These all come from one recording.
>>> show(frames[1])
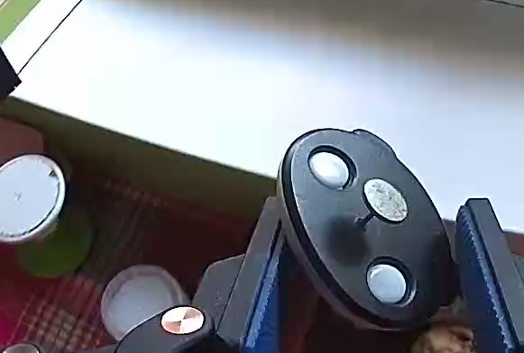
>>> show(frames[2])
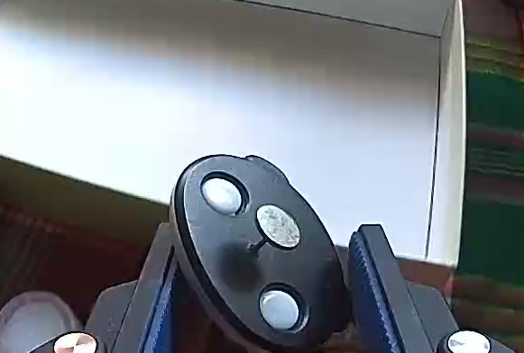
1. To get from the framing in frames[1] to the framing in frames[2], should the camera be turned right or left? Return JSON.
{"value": "right"}
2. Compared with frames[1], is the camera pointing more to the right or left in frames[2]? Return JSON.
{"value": "right"}
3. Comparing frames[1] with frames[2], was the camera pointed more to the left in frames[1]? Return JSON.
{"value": "yes"}
